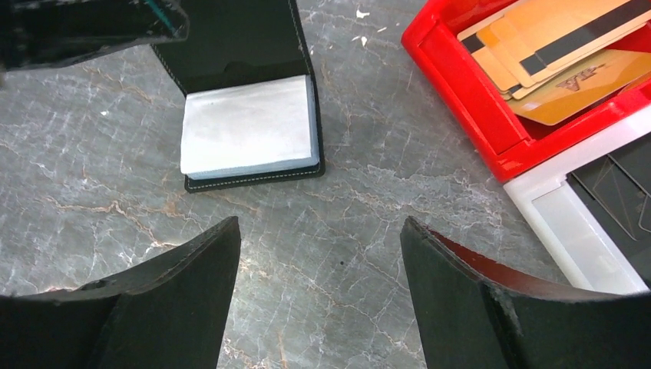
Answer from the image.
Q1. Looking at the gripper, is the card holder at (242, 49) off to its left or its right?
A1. Left

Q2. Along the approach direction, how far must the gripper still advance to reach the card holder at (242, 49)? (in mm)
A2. 128 mm

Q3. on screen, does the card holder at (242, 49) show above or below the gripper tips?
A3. Above

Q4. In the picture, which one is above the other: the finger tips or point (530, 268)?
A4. The finger tips

